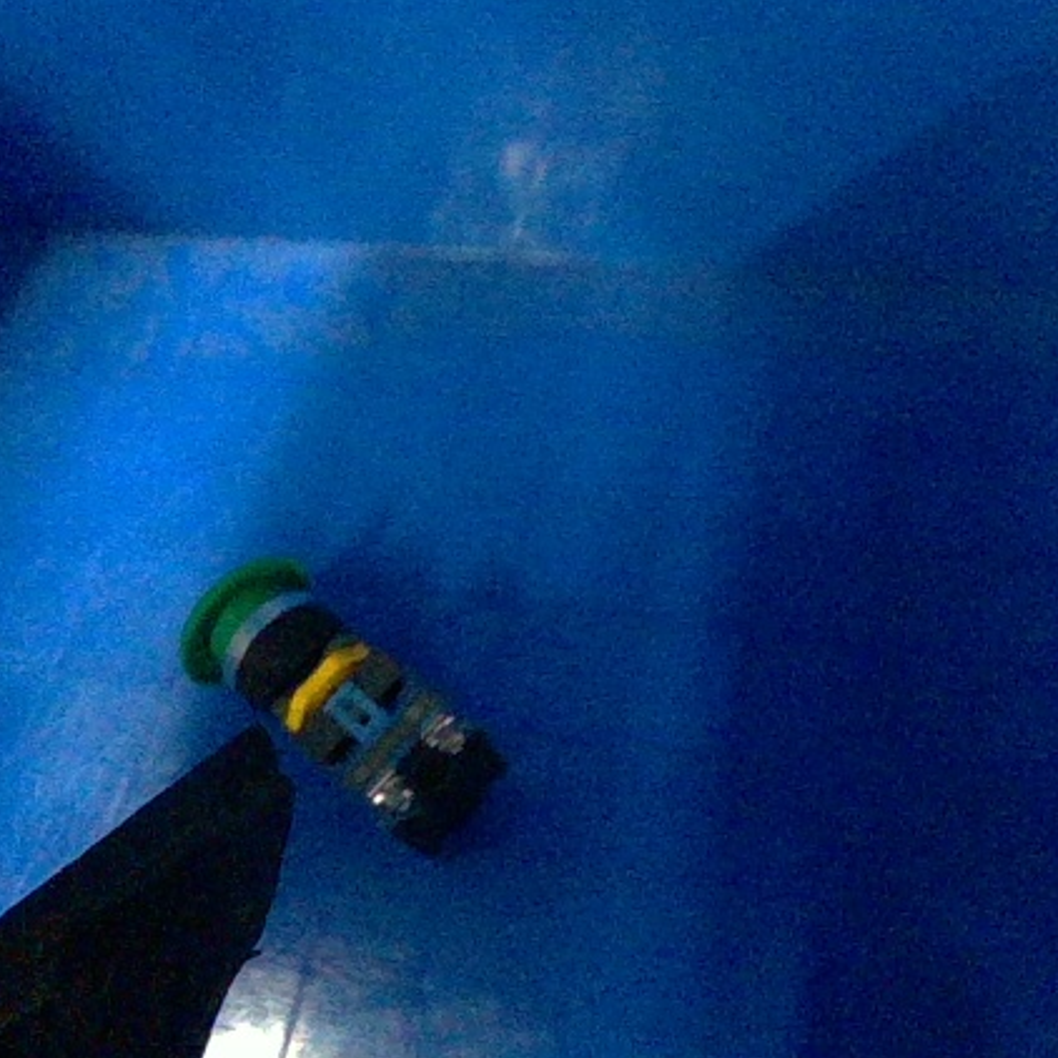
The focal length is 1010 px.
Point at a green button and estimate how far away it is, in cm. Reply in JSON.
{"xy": [342, 705], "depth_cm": 21.9}
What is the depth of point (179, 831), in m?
0.082
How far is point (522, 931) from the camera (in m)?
0.232
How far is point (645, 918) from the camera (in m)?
0.230
